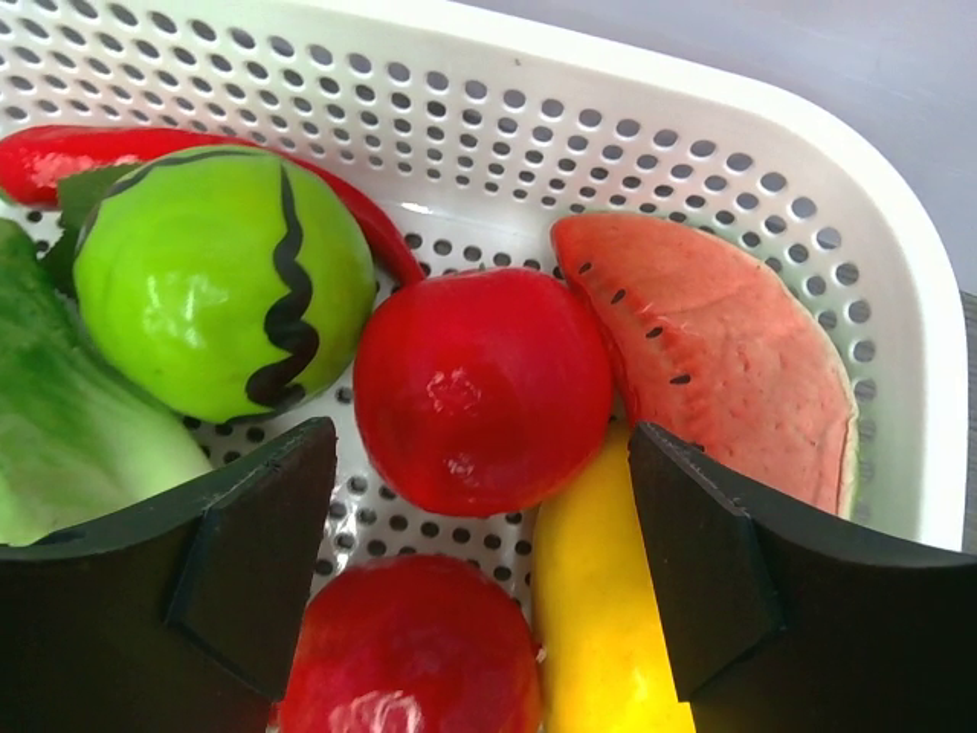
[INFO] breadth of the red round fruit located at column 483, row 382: 7.7cm
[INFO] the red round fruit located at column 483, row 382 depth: 16.0cm
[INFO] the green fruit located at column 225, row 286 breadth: 7.6cm
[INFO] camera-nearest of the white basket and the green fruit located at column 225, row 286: The green fruit
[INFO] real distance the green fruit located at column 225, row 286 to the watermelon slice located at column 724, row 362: 14.1cm
